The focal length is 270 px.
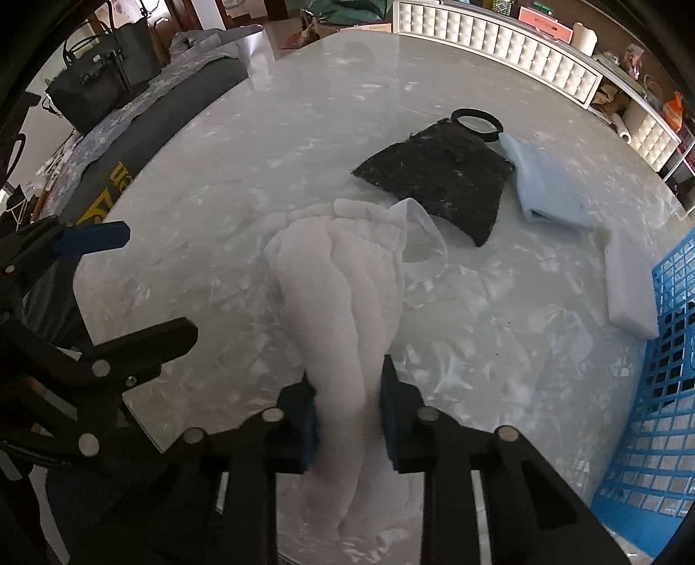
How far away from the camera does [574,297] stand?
0.406ft

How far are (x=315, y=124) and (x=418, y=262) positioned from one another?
0.15 m

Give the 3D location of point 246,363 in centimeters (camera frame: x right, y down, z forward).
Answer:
(-5.5, 3.6, 13.2)

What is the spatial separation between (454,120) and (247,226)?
179 mm

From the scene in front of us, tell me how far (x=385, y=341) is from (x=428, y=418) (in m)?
0.04

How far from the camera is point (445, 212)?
13.7 centimetres

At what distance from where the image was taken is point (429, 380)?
4.75 inches

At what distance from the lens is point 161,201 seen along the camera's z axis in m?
0.18

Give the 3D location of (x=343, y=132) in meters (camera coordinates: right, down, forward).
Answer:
(-0.005, -0.128, 0.180)

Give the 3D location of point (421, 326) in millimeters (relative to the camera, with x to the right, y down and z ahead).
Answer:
(36, 15, 129)

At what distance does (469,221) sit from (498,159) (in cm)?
6.7

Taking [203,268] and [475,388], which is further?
[203,268]

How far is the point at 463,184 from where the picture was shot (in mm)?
142

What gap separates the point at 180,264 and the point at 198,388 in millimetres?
86

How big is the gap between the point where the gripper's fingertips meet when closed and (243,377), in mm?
58

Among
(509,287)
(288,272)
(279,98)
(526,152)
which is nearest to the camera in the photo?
(288,272)

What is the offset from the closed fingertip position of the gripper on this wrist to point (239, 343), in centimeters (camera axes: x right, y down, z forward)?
(-6.2, -1.1, 0.6)

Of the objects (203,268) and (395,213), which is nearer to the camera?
(395,213)

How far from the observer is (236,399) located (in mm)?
126

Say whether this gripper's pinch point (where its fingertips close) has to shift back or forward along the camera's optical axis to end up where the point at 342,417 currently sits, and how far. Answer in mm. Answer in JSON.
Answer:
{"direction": "back", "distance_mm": 35}

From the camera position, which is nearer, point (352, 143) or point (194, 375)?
point (194, 375)

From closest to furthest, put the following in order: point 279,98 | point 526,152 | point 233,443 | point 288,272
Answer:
point 233,443, point 288,272, point 526,152, point 279,98

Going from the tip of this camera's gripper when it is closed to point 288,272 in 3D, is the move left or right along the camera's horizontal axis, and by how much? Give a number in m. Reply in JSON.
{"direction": "left", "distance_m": 0.027}

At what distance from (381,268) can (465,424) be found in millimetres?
87

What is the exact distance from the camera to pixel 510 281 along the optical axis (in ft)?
0.43

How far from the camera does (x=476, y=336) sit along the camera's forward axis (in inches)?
4.91

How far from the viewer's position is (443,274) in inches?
5.38
